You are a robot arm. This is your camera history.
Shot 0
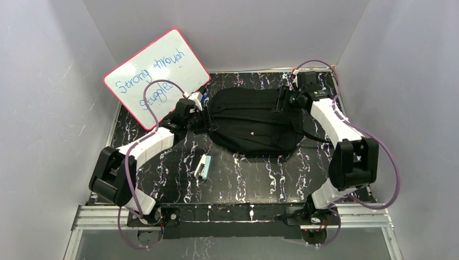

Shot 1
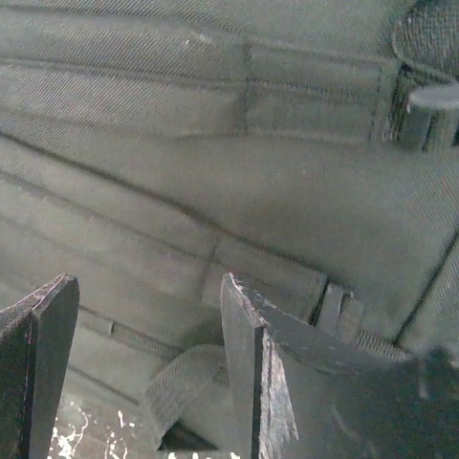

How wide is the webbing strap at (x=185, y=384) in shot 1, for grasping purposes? approx. 2.3 cm
